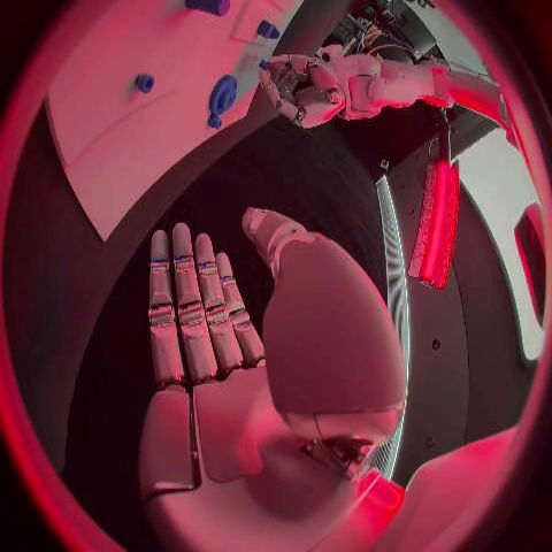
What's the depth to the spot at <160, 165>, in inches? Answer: Close to 6.6 inches.
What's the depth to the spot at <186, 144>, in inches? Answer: Close to 7.7 inches.
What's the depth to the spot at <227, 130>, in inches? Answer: Close to 11.9 inches.
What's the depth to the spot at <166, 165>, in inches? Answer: Close to 7.1 inches.
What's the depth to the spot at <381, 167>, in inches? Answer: Close to 91.3 inches.
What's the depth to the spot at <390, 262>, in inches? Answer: Close to 77.8 inches.
